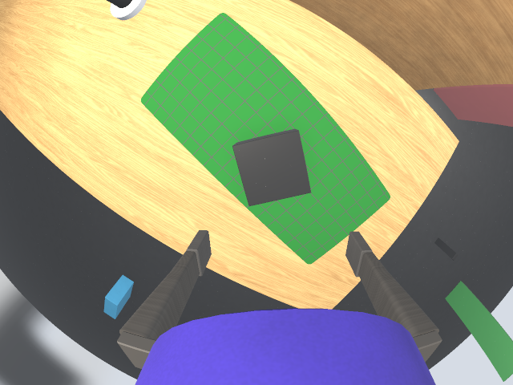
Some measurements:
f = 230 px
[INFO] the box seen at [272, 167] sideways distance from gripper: 0.005 m to the left.
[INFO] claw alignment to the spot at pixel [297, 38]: 0.041 m to the right / 0.237 m up.
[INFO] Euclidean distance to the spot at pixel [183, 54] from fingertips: 0.407 m.
